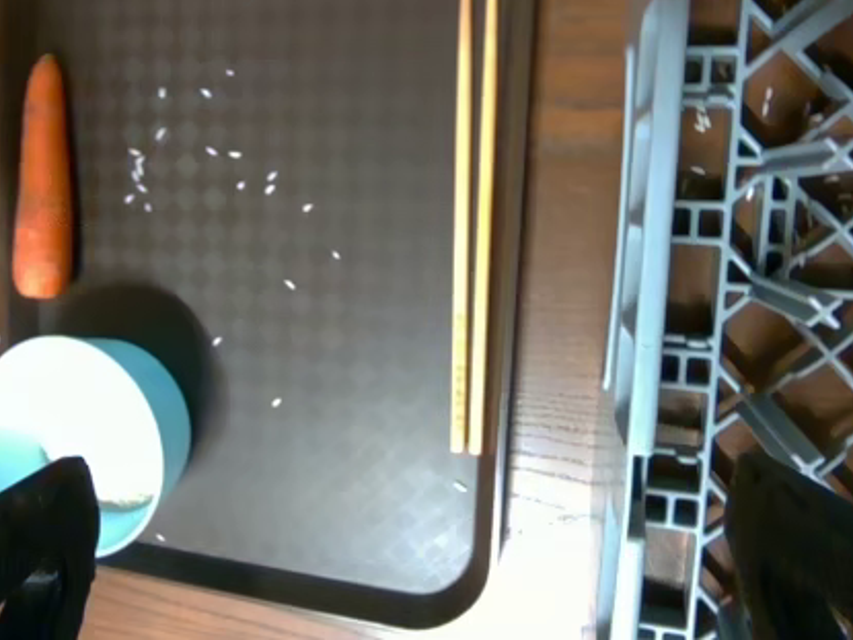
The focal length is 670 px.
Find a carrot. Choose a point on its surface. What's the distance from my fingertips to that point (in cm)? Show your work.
Where the fingertips would meet: pixel (415, 511), depth ≈ 9.5 cm
Carrot: pixel (42, 235), depth ≈ 36.8 cm
Ahead = object depth - fingertip depth = 36.8 - 9.5 = 27.3 cm
Right of the fingertips ≈ -20.8 cm
Down from the fingertips ≈ -5.2 cm
Total distance = sqrt(ahead^2 + right^2 + down^2) = sqrt(27.3^2 + (-20.8)^2 + (-5.2)^2) = 34.7 cm
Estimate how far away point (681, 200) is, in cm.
29.7
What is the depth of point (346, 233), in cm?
35.0
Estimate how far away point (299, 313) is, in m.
0.361
